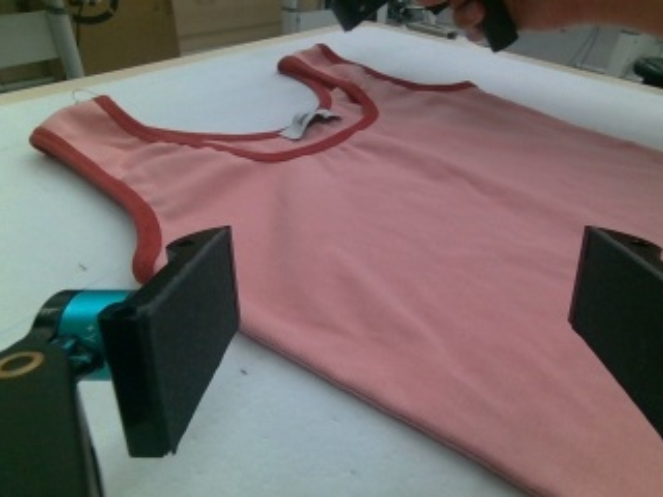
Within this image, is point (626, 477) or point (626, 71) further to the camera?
point (626, 71)

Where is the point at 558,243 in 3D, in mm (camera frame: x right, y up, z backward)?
(116, 3, -222)

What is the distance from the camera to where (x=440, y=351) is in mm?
163

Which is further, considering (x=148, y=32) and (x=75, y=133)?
(x=148, y=32)

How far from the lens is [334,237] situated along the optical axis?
21.7 cm

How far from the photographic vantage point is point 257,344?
0.534 feet

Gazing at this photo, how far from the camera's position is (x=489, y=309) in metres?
0.182

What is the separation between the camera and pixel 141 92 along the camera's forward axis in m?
0.356

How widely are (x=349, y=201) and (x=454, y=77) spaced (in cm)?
27.8

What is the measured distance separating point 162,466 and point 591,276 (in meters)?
0.122

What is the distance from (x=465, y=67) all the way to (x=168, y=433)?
1.644 ft

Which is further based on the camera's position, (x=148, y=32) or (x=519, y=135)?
(x=148, y=32)

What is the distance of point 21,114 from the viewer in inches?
12.12

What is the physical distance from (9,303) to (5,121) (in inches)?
7.19

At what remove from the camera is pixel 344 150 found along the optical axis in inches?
11.56

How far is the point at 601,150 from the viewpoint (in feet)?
1.036

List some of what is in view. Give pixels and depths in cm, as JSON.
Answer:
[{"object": "small grey label", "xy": [303, 125], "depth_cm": 31.8}]

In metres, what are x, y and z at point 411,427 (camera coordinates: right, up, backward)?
(0.025, -0.056, -0.139)
